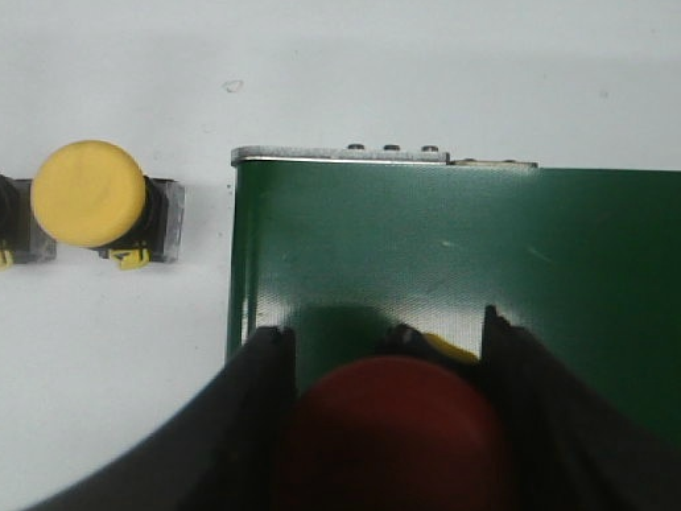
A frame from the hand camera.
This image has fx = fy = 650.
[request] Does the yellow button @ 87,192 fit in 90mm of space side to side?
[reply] Yes
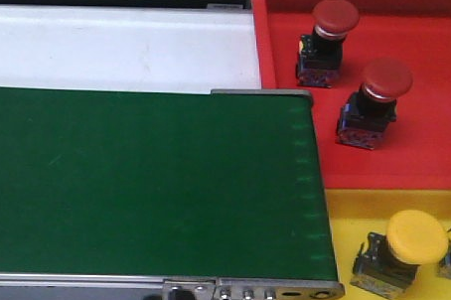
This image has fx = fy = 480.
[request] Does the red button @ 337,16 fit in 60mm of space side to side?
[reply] Yes
